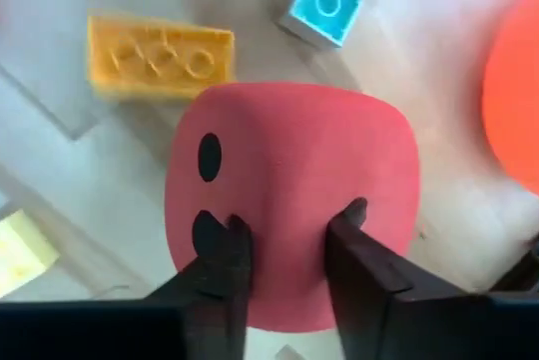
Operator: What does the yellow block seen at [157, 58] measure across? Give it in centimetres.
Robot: 3.4 centimetres
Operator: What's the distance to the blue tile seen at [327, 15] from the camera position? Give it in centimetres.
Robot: Its depth is about 16.3 centimetres.
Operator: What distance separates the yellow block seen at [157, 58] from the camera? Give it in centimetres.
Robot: Looks like 15.3 centimetres.
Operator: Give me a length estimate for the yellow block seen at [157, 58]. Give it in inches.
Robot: Roughly 2.6 inches.
